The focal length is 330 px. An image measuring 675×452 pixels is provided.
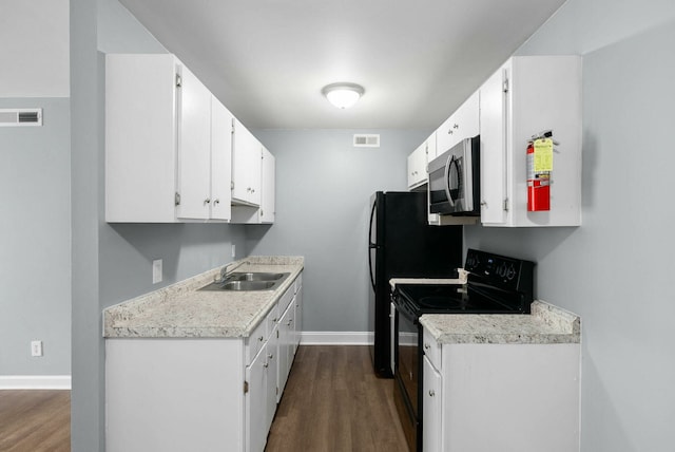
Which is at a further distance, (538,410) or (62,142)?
(62,142)

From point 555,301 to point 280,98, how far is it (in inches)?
104

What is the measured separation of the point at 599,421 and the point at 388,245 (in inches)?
73.2

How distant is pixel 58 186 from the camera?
2850 mm

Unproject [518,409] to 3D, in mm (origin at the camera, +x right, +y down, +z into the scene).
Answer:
(850, 860, 1531)

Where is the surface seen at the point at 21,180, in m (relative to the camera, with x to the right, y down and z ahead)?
(-2.75, -0.40, 2.84)

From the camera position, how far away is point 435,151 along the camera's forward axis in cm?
276

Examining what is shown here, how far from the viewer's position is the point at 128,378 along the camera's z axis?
5.10 feet

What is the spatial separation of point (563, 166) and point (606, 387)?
0.99 meters

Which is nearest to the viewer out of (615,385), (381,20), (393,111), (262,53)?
(615,385)

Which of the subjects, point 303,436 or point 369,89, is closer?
point 303,436

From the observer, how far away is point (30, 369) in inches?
112

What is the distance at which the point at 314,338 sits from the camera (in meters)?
3.96

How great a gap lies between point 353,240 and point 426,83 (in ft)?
6.35

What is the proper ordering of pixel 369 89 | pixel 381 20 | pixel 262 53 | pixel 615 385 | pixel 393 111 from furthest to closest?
pixel 393 111
pixel 369 89
pixel 262 53
pixel 381 20
pixel 615 385

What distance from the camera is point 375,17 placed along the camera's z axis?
181 centimetres

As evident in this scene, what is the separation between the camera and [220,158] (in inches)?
82.6

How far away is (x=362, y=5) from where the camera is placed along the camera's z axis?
172 centimetres

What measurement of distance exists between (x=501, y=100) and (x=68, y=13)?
240 cm

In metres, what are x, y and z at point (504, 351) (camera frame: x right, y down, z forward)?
(0.80, 0.60, 1.55)

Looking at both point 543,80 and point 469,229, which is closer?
point 543,80

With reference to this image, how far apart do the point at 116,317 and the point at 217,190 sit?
0.87 metres

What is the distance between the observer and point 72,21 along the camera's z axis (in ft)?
5.03
